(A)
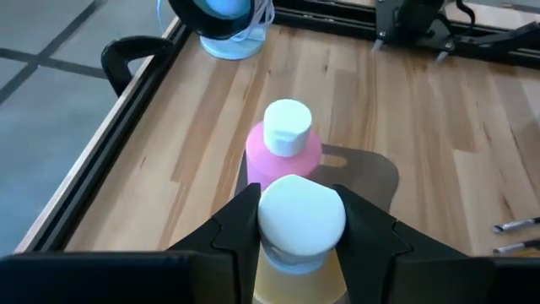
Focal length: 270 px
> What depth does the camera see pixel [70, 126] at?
about 1.372 m
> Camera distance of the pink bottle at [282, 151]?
about 0.165 m
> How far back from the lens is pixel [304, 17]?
about 0.476 m
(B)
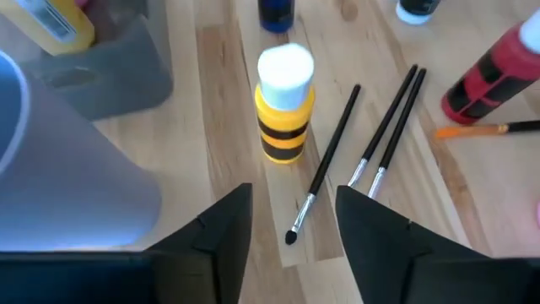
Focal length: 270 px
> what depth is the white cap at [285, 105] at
about 0.138 m
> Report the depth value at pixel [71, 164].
about 0.109 m
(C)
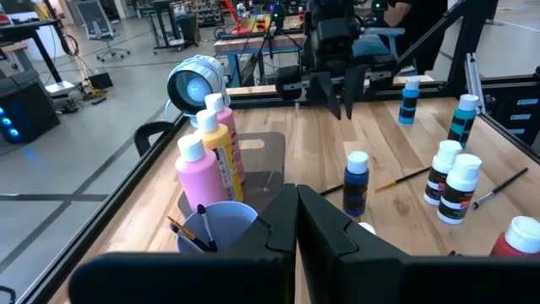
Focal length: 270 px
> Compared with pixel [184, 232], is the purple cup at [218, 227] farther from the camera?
yes
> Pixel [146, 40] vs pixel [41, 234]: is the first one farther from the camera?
yes
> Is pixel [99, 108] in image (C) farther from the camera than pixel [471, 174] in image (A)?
yes
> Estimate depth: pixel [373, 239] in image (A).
about 0.067 m
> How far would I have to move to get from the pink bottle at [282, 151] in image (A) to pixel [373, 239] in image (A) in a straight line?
about 0.102 m
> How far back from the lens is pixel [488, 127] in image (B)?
about 0.217 m
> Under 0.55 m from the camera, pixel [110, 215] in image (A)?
yes
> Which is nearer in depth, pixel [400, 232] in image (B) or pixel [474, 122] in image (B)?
pixel [400, 232] in image (B)
